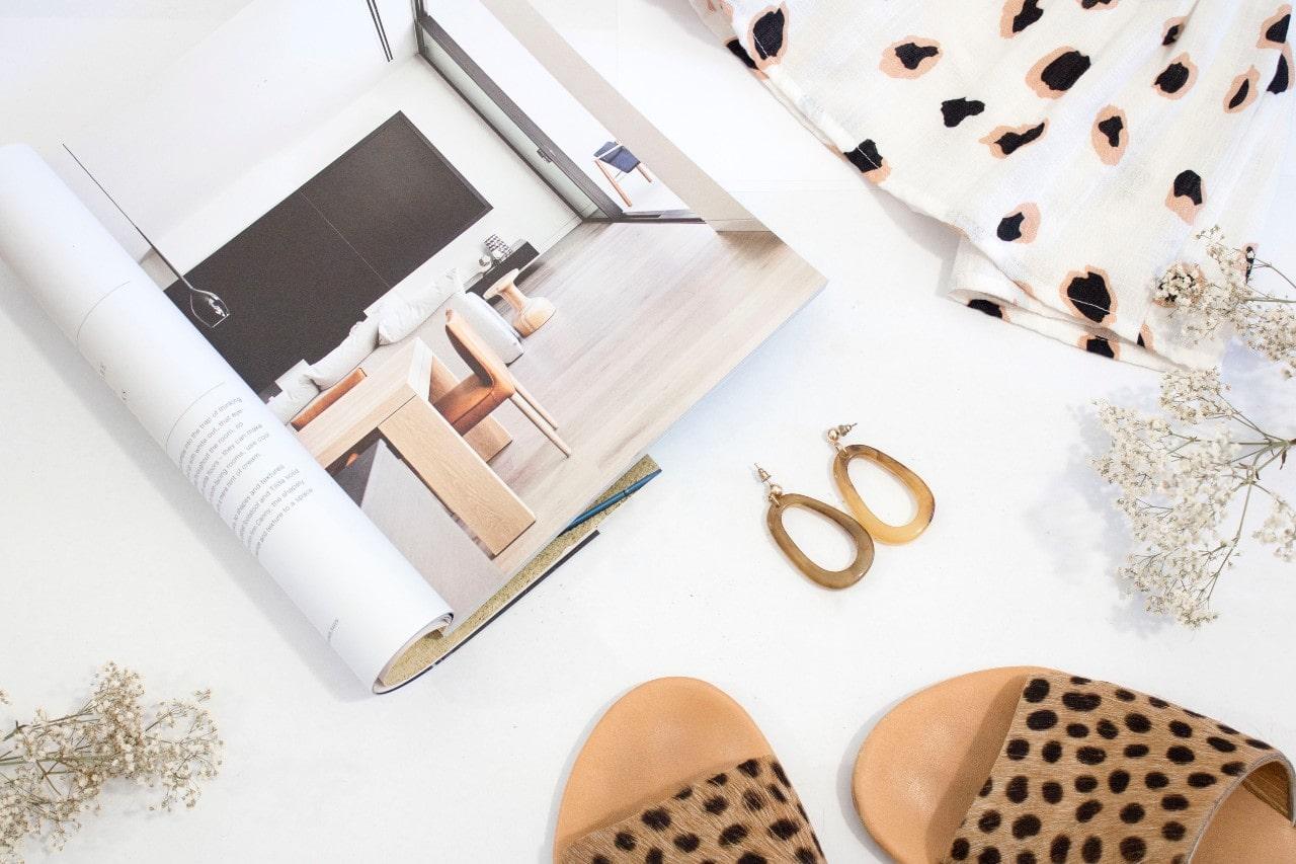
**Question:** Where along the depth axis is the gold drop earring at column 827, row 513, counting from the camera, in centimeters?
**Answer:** About 56.9 centimeters.

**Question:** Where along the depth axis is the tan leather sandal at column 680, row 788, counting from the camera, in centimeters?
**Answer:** About 55.5 centimeters.

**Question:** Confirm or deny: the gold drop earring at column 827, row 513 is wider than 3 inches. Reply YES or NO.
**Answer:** NO.

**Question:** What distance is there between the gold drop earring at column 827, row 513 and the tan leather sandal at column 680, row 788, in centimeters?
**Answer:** About 12.5 centimeters.

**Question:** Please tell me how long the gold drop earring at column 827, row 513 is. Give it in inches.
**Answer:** About 2.4 inches.

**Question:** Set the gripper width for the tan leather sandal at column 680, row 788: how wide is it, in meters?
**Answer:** About 0.090 meters.

